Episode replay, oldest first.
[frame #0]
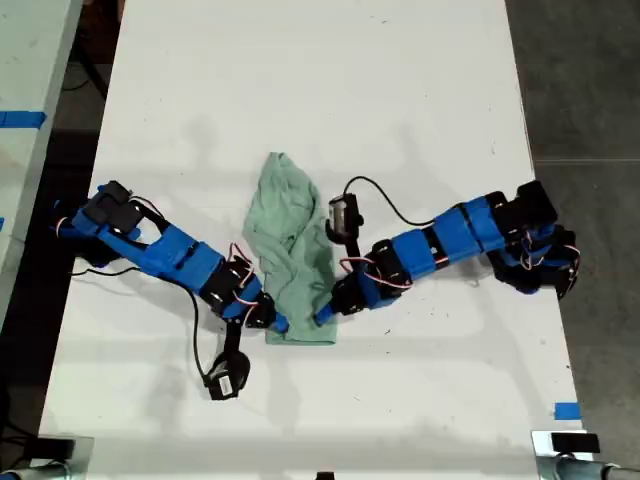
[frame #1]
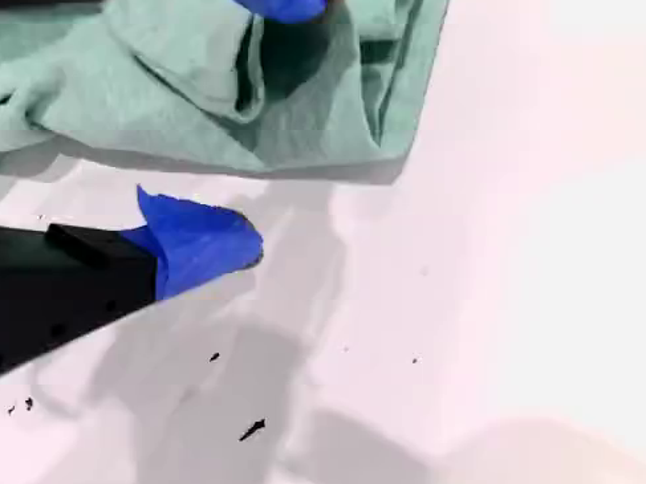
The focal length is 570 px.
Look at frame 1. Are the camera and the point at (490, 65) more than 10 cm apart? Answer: Yes
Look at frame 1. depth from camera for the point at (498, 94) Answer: 14 cm
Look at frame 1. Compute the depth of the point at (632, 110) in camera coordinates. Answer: 13 cm
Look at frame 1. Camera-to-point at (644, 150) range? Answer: 12 cm
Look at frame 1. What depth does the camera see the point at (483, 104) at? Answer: 14 cm
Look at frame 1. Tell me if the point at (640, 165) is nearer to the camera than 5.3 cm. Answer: No
